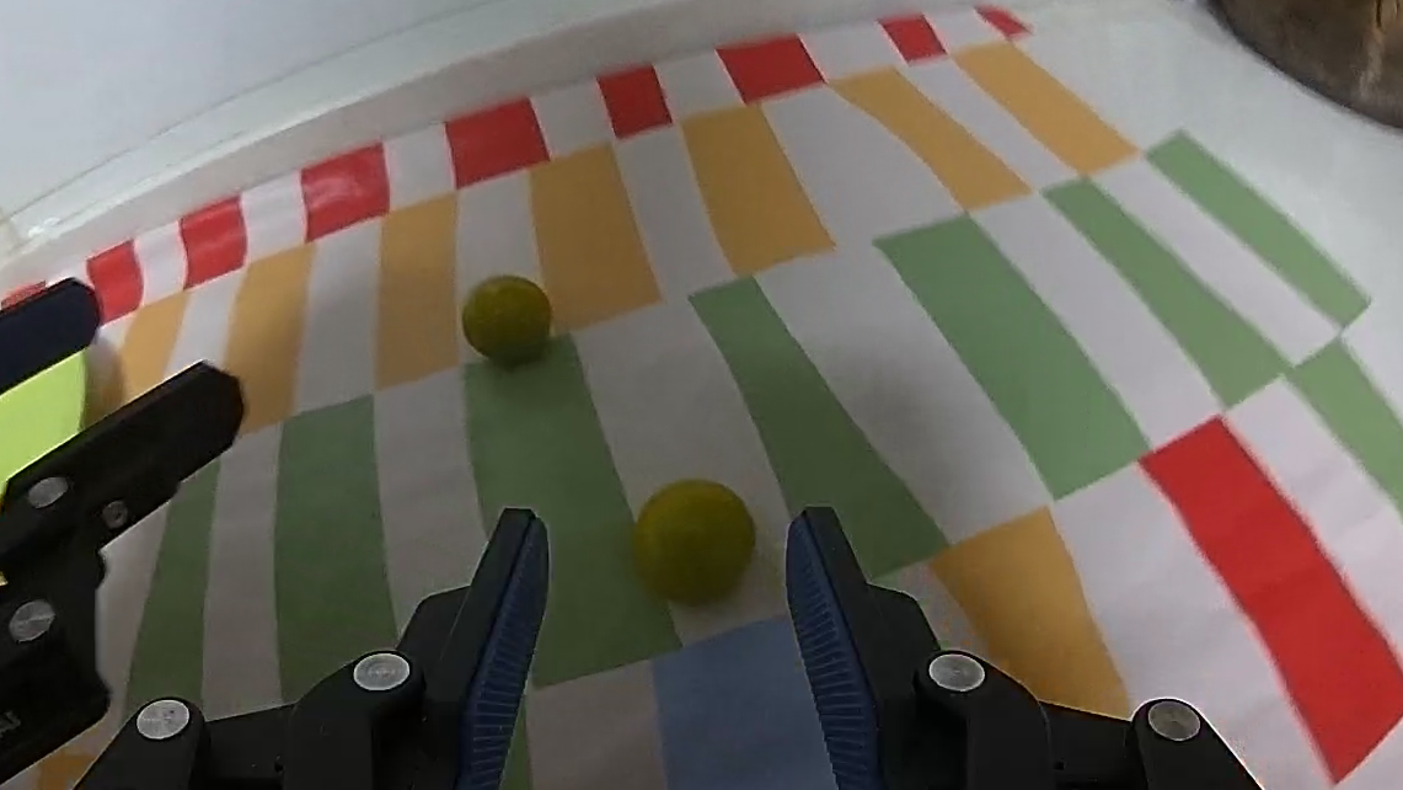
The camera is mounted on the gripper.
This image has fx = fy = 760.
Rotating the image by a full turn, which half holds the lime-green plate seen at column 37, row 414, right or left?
Left

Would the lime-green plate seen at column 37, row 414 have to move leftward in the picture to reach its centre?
No

